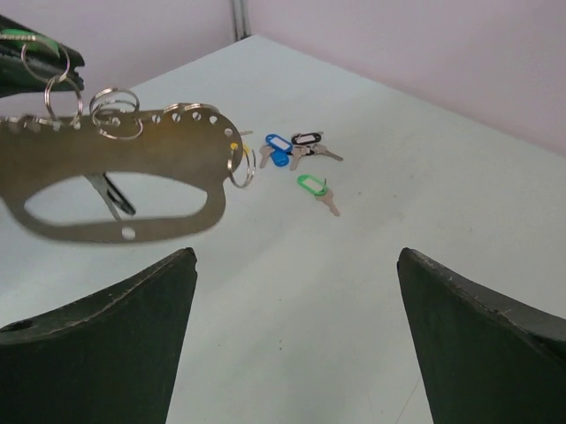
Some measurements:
How far back from the lens is pixel (x=96, y=65)?
=> Roughly 72.0 cm.
Next: pixel (x=164, y=122) or pixel (x=401, y=162), which is closer to the camera?
=> Pixel (x=164, y=122).
Which one is closer to the lens, pixel (x=218, y=312) or pixel (x=187, y=155), in this image?
=> Pixel (x=187, y=155).
Estimate depth: pixel (x=42, y=153).
=> Roughly 18.8 cm.
How far is pixel (x=394, y=352) from where the picture was taken?
=> Roughly 36.3 cm.
